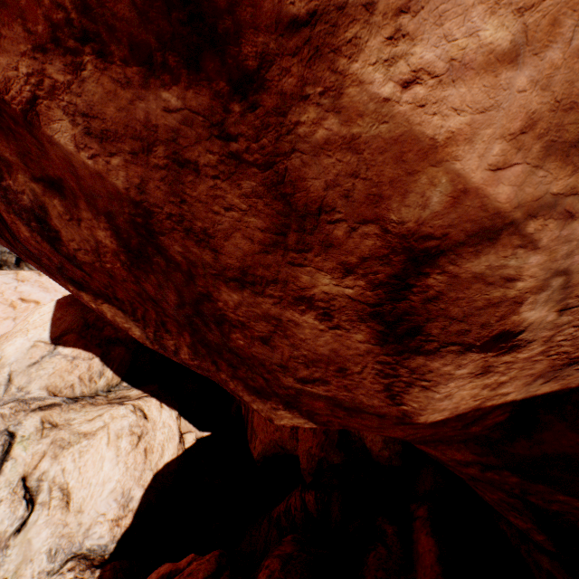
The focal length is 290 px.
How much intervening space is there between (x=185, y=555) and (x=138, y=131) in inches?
469

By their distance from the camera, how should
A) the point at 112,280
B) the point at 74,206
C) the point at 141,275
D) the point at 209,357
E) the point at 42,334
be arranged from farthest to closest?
the point at 42,334 > the point at 209,357 > the point at 112,280 > the point at 141,275 > the point at 74,206

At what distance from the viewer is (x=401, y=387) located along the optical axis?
191cm

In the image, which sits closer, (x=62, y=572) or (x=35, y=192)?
(x=35, y=192)

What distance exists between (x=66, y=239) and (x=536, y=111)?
113 inches

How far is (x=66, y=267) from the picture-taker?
9.00 feet

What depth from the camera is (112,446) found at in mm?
8336

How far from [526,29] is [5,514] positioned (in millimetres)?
11008

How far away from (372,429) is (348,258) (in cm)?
226

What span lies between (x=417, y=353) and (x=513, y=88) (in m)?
1.26

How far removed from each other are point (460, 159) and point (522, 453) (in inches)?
115

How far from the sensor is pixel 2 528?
6.61 metres

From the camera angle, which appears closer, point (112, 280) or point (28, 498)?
point (112, 280)

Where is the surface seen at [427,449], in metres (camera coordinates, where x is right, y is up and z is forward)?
(1.71, -1.98, 3.59)

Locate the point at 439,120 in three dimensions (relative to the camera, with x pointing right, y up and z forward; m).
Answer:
(0.48, 0.54, 0.93)

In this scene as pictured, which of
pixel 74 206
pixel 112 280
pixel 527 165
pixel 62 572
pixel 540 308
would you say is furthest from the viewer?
pixel 62 572

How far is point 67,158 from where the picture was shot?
1569 mm

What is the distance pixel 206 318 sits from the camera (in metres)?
2.32

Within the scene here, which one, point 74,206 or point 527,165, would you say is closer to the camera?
point 527,165

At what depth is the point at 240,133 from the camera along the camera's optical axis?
3.80 feet

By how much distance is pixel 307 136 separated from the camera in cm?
106

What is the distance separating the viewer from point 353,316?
160cm

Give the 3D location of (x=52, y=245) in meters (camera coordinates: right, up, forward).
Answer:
(-1.98, 0.37, 2.41)
